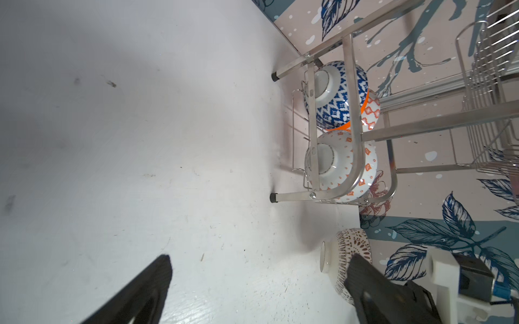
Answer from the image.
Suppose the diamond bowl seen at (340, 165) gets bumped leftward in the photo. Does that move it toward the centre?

yes

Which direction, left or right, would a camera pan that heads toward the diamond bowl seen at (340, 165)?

right

